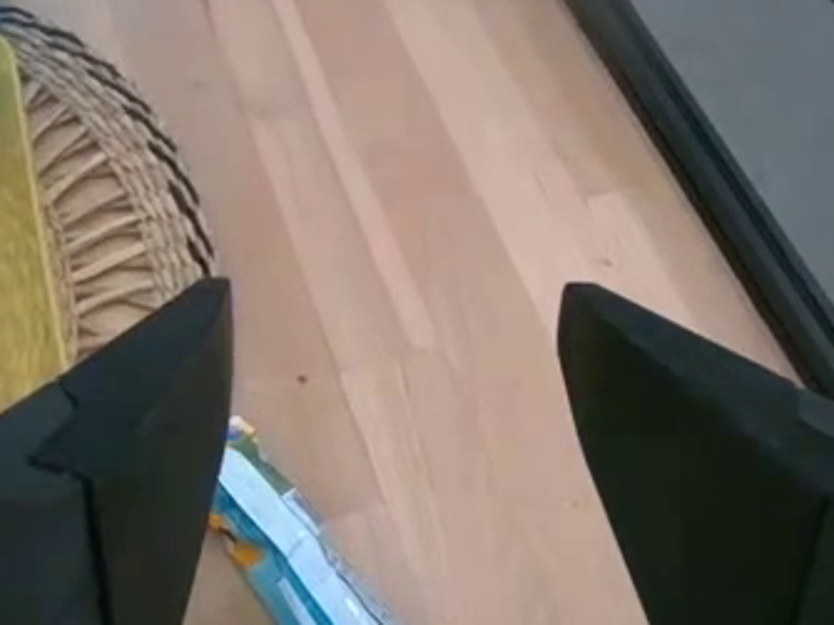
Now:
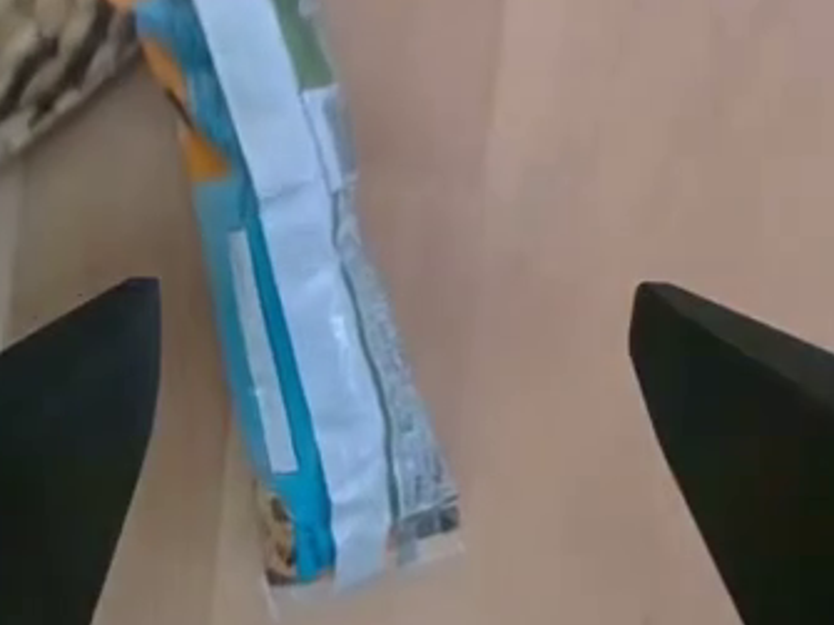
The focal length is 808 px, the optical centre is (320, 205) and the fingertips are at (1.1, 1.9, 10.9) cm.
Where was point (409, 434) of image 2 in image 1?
out of view
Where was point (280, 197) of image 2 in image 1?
[294, 550]
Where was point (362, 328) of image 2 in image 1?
[361, 600]
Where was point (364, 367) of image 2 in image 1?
[372, 620]
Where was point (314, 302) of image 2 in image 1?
[333, 594]
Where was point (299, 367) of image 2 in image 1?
out of view
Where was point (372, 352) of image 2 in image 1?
[372, 611]
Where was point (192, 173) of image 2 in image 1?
[243, 564]
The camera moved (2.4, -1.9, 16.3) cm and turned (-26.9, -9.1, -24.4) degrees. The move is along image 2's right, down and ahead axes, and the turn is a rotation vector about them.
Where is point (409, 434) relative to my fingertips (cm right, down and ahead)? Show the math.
Match in image 1: out of view, so can't triangulate
Estimated depth ≈ 15.6 cm
Right of the camera = (x − centre x) × depth / focal length = (409 − 320) × 15.6 / 808 = 1.7 cm
Down from the camera = (y − centre y) × depth / focal length = (434 − 205) × 15.6 / 808 = 4.4 cm
From the fingertips = (right, down, depth) − fingertips = (1.7, 4.4, 15.6) − (1.1, 1.9, 10.9) = (0.6, 2.5, 4.7) cm
If I closed now, would that point be between the fingertips? no
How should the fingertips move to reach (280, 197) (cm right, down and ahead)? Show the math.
Match in image 1: (294, 550)
Lens distortion: small
With the camera's turn undone = (294, 550) rotated by (26.9, 9.1, 24.4) degrees = (366, 150)
Disparity in x = 366 − 280 = 86 px
Pixels from centre = 366 − 320 = 46 px
Depth = (focal length × move right − pixels from centre × move ahead) / disparity = (808 × 2.4 − 46 × 16.3) / 86 = (1939.2 − 749.8) / 86 = 1189.4 / 86 = 13.8 cm
Right of the camera = (x − centre x) × depth / focal length = (280 − 320) × 13.8 / 808 = -0.7 cm
Down from the camera = (y − centre y) × depth / focal length = (197 − 205) × 13.8 / 808 = -0.1 cm
From the fingertips = (right, down, depth) − fingertips = (-0.7, -0.1, 13.8) − (1.1, 1.9, 10.9) = (-1.8, -2.0, 2.9) cm
If I closed now, would that point be between the fingertips? no
